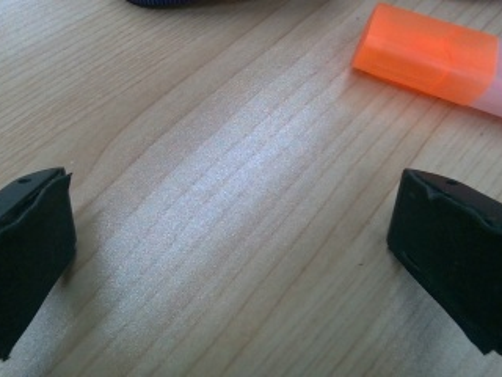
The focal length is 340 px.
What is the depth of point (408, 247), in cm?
8.3
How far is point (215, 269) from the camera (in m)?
0.095
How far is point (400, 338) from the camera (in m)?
0.089
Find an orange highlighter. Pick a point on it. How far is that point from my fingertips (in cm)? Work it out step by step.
Where the fingertips would meet: pixel (240, 194), depth ~ 11.2 cm
Orange highlighter: pixel (444, 58), depth ~ 10.7 cm
Forward = object depth - fingertip depth = 10.7 - 11.2 = -0.5 cm
Right of the fingertips ~ 6.4 cm
Down from the fingertips ~ -4.3 cm
Straight-line distance = sqrt(forward**2 + right**2 + down**2) = sqrt((-0.5)**2 + 6.4**2 + (-4.3)**2) = 7.7 cm
